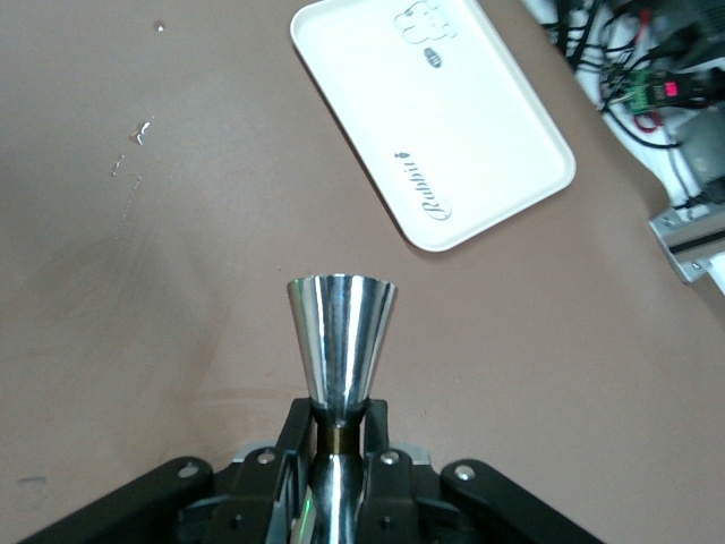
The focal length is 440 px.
Which is nearer in depth, pixel 3,298 or the steel jigger at pixel 339,339? Reply in plain English.
The nearer one is the steel jigger at pixel 339,339.

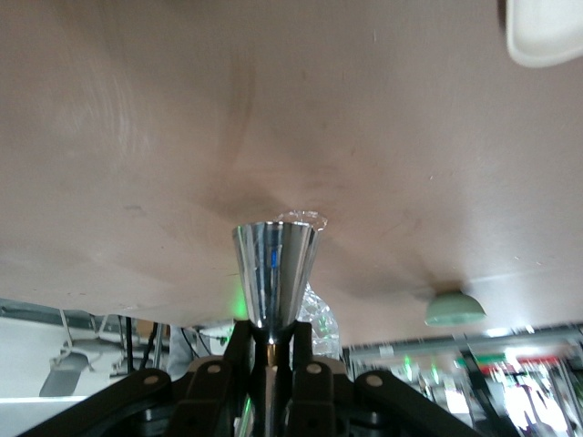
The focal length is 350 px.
Which is nearer in depth, pixel 287,88 or pixel 162,192? Reply in plain English.
The nearer one is pixel 287,88.

